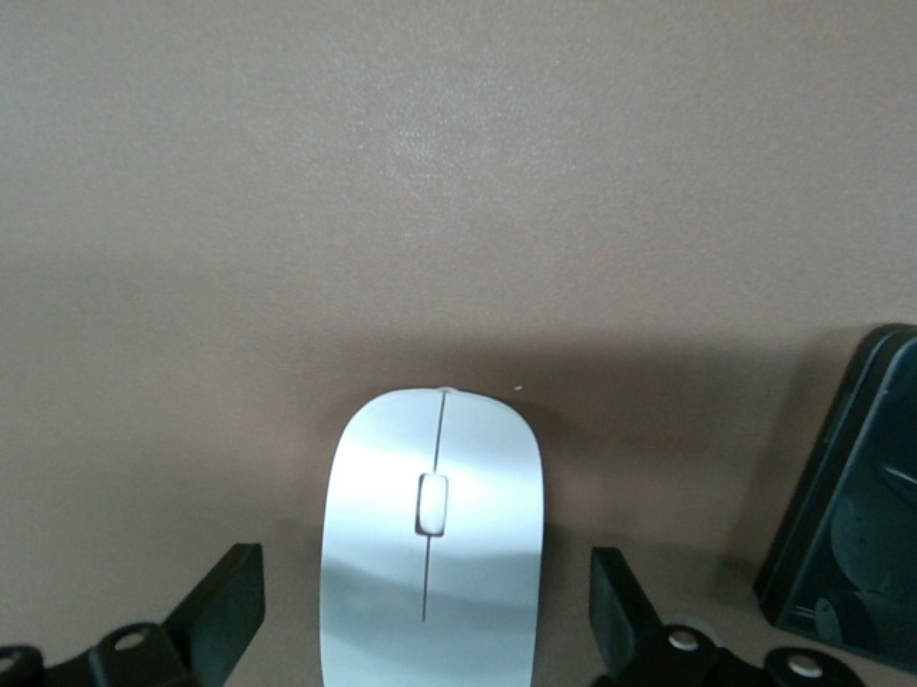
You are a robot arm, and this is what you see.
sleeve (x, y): No sleeve in this image.
